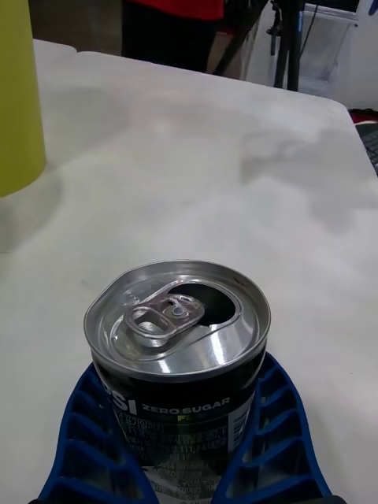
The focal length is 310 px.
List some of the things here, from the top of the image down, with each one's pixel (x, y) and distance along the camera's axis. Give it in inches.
black tripod: [291, 11], 39.5 in
yellow-green cylinder: [22, 150], 12.5 in

